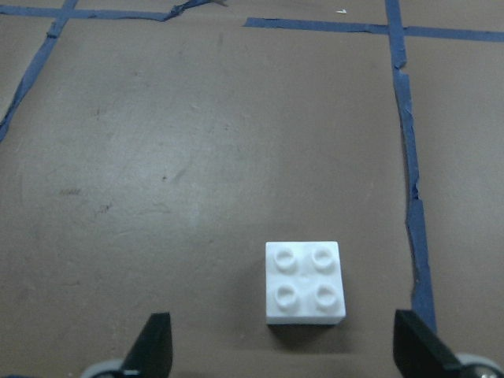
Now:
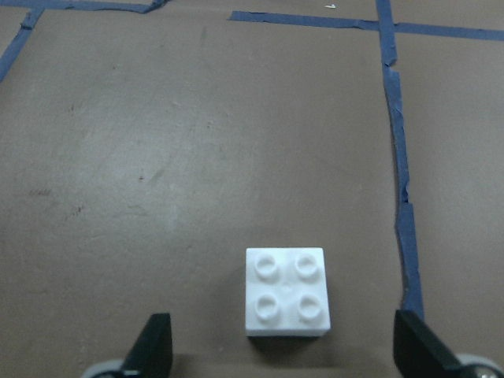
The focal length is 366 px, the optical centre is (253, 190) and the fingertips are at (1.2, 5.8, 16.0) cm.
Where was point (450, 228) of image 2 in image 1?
[458, 223]
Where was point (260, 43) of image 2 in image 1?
[274, 48]
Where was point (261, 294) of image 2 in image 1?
[280, 284]
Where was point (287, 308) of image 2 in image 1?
[305, 297]
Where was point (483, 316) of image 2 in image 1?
[490, 306]
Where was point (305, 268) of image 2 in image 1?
[322, 261]
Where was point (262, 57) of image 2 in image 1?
[276, 61]
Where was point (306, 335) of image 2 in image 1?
[323, 323]
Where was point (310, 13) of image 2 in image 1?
[322, 19]
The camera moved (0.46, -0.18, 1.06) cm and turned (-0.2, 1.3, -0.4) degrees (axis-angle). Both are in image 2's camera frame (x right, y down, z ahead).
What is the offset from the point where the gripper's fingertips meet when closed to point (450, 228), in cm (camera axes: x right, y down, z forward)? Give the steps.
Same point in image 1: (458, 223)
Lens distortion: small
Without the rotation = (458, 223) rotated by (0.2, -1.3, 0.4) degrees = (447, 223)
Shift in y = 223 - 228 = -5 px, too small to triangulate
Depth by eye ~ 17.6 cm
Right of the camera = (x - centre x) * depth / focal length = (450 - 253) * 17.6 / 366 = 9.5 cm
Down from the camera = (y - centre y) * depth / focal length = (228 - 190) * 17.6 / 366 = 1.8 cm
Offset = (right, down, depth) - fingertips = (9.5, 1.8, 17.6) - (1.2, 5.8, 16.0) = (8.3, -4.0, 1.6) cm
Between the fingers? no
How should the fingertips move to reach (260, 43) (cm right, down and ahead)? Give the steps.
Same point in image 1: (274, 48)
Lens distortion: small
Without the rotation = (274, 48) rotated by (0.2, -1.3, 0.4) degrees = (267, 47)
Shift in x = 267 - 260 = 7 px, too small to triangulate
Depth by eye ~ 23.7 cm
Right of the camera = (x - centre x) * depth / focal length = (260 - 253) * 23.7 / 366 = 0.5 cm
Down from the camera = (y - centre y) * depth / focal length = (43 - 190) * 23.7 / 366 = -9.5 cm
Offset = (right, down, depth) - fingertips = (0.5, -9.5, 23.7) - (1.2, 5.8, 16.0) = (-0.7, -15.3, 7.7) cm
Between the fingers? no
